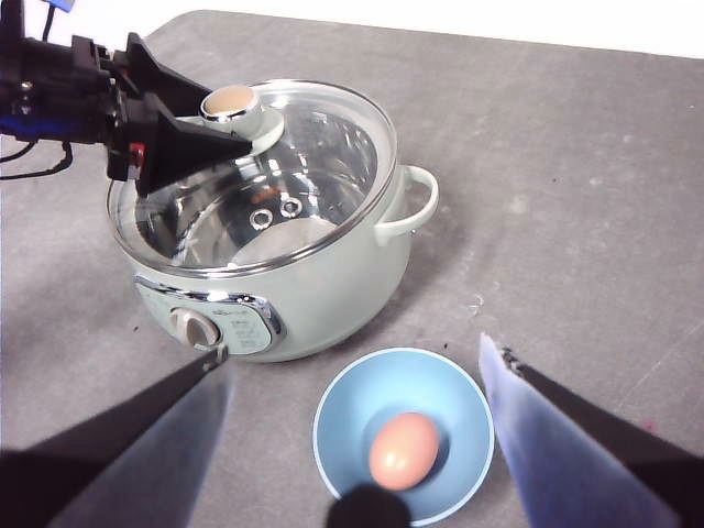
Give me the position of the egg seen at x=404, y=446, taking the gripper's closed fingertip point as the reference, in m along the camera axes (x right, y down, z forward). (0.030, 0.100, 0.206)
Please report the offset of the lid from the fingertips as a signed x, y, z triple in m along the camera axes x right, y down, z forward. (-0.105, -0.073, 0.353)
